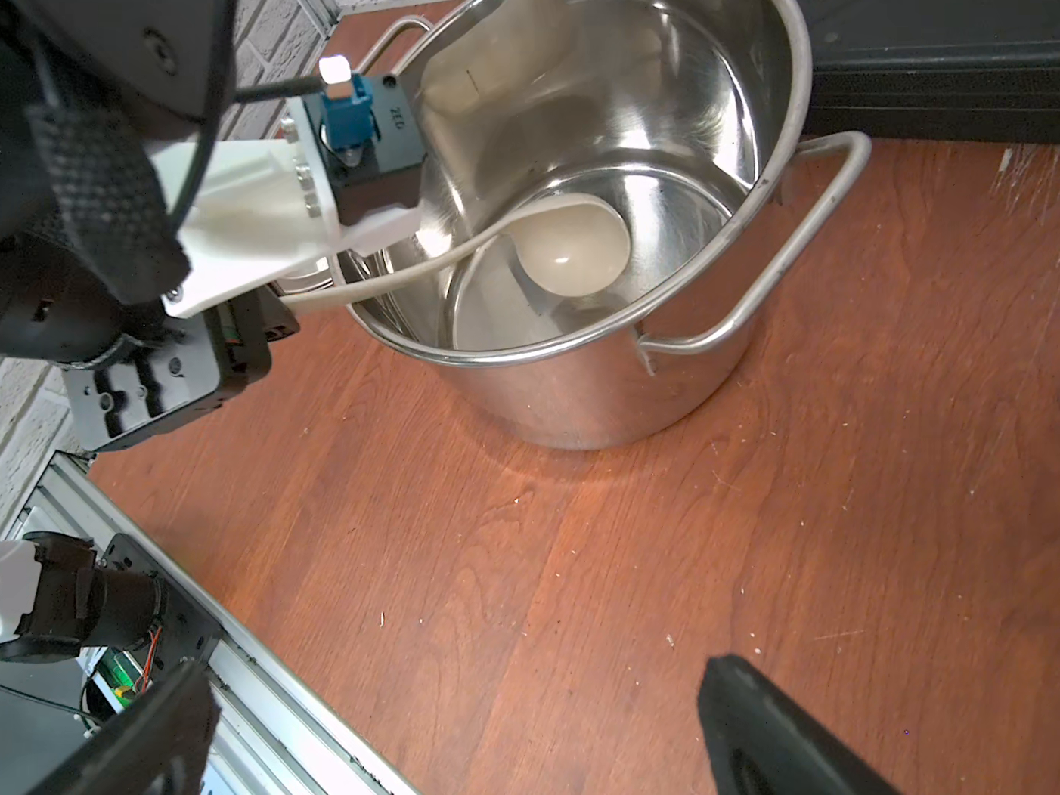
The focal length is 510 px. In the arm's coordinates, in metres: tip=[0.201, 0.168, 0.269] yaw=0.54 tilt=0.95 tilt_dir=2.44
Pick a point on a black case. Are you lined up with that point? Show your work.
Black case: pixel (962, 47)
Where the gripper would land if lowered vertically: (636, 659)
Gap right in the image: about 0.227 m
Gap up in the image: about 0.306 m
Image right, in the arm's axes = (cos(yaw), sin(yaw)) = (cos(0.54), sin(0.54)) = (0.858, 0.514)
Image up, in the arm's axes = (-sin(yaw), cos(yaw)) = (-0.514, 0.858)
Move = gap right * image right + gap up * image up = 0.227 * (0.858, 0.514) + 0.306 * (-0.514, 0.858) = (0.037, 0.379) m
Goal = tip + move = (0.201, 0.168) + (0.037, 0.379) = (0.238, 0.547) m
Distance to move = sqrt(0.037^2 + 0.379^2) = 0.381 m
Lined up (within 0.02 m)? 0.381 >= 0.02, so no
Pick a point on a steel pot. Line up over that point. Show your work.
Steel pot: pixel (618, 78)
Where the gripper would land if lowered vertically: (636, 659)
Gap right in the image: about 0.042 m (as if seen from straight overhead; perspective puts the point's pixel left of the landing spot)
Gap up in the image: about 0.354 m
Image right, in the arm's axes = (cos(yaw), sin(yaw)) = (cos(0.54), sin(0.54)) = (0.858, 0.514)
Image up, in the arm's axes = (-sin(yaw), cos(yaw)) = (-0.514, 0.858)
Move = gap right * image right + gap up * image up = 0.042 * (0.858, 0.514) + 0.354 * (-0.514, 0.858) = (-0.146, 0.325) m
Goal = tip + move = (0.201, 0.168) + (-0.146, 0.325) = (0.055, 0.493) m
Distance to move = sqrt((-0.146)^2 + 0.325^2) = 0.356 m
Lined up before moving (within 0.02 m)? 0.356 >= 0.02, so no
